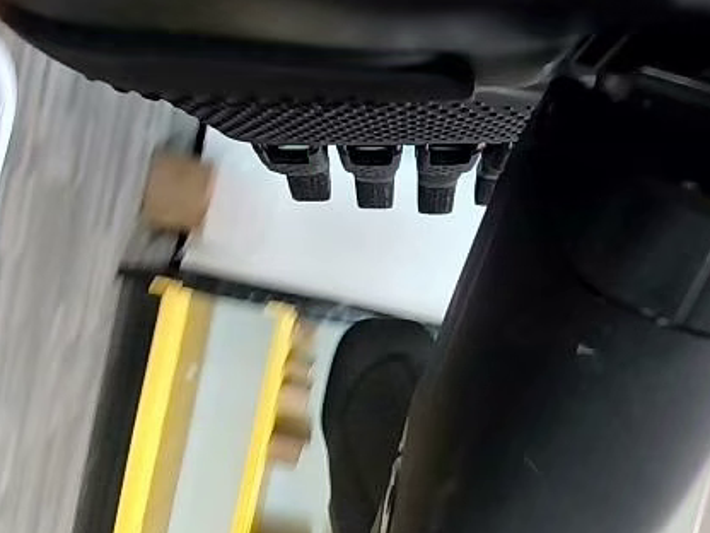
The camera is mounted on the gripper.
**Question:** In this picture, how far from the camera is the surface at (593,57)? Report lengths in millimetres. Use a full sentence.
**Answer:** The estimated depth of the surface at (593,57) from the camera is 57mm.

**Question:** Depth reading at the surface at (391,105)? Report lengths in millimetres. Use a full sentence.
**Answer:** Measured from the camera, the surface at (391,105) is 76mm away.

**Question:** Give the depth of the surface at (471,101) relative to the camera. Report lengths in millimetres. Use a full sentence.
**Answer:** The distance from the camera to the surface at (471,101) is 73mm.

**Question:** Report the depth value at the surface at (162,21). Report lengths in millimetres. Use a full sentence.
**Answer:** The distance between the lens and the surface at (162,21) is 59mm.

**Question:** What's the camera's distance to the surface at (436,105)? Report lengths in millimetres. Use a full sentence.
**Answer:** The range from the camera to the surface at (436,105) is 81mm.

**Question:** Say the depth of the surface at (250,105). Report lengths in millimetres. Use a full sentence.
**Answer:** The camera sees the surface at (250,105) at a depth of 93mm.

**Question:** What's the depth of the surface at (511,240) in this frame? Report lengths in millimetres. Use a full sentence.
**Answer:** The surface at (511,240) is at a depth of 70mm.

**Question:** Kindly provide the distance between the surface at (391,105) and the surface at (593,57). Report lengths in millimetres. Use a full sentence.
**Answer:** Taking depth into account, the surface at (391,105) and the surface at (593,57) are 29mm apart.

